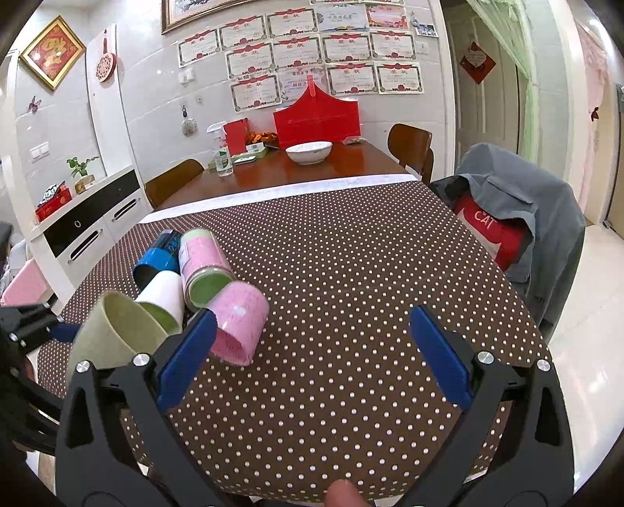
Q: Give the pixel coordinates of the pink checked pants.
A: No pink checked pants in view, so I can't say.
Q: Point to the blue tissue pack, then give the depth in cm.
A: I can't answer that: there isn't a blue tissue pack in the photo.
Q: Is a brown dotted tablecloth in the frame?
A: yes
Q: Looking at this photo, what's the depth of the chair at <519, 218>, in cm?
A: Estimated at 41.3 cm.
